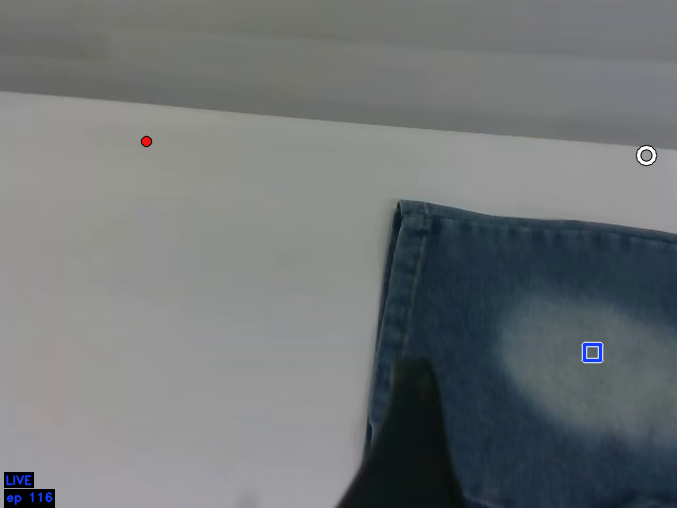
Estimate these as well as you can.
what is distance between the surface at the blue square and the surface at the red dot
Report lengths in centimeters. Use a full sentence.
Taking depth into account, the surface at the blue square and the surface at the red dot are 34.8 centimeters apart.
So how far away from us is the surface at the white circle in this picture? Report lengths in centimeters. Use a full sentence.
The distance between the lens and the surface at the white circle is 54.9 centimeters.
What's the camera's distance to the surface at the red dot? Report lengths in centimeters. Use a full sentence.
The image puts the surface at the red dot at a depth of 47.9 centimeters.
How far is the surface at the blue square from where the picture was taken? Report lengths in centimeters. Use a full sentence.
The camera is separated from the surface at the blue square by 43.9 centimeters.
